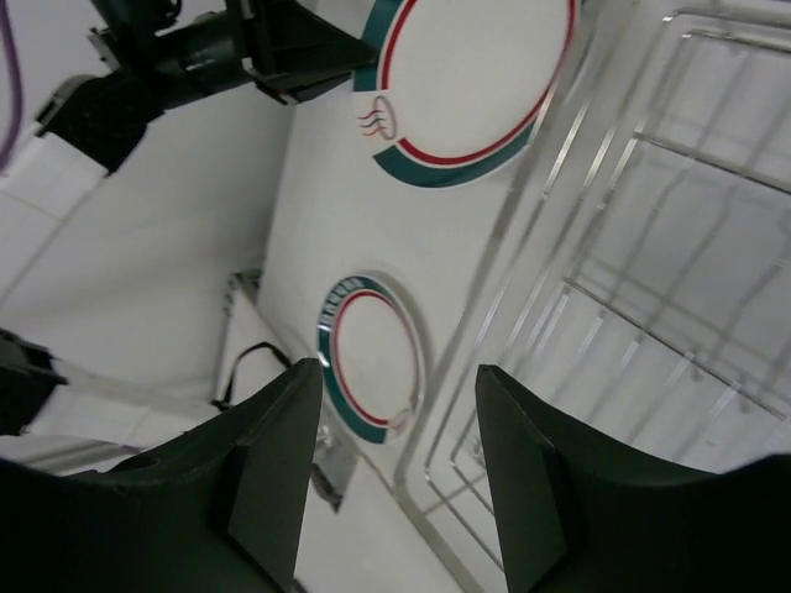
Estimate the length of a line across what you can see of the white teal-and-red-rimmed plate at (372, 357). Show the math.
Actual size ≈ 19.7 cm
Edge pixels: (354, 276), (390, 440)
Size in pixels = √((390 − 354)² + (440 − 276)²) = 168 px
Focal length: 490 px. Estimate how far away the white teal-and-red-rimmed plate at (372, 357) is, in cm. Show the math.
Depth = focal length × actual size ÷ size in pixels = 490 × 19.7 ÷ 168 = 57.5 cm
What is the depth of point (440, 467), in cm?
52.2
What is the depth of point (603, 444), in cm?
8.4
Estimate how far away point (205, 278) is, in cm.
87.3
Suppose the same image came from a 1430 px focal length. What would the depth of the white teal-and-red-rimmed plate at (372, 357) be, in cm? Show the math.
Depth = focal length × actual size ÷ size in pixels = 1430 × 19.7 ÷ 168 = 167.7 cm
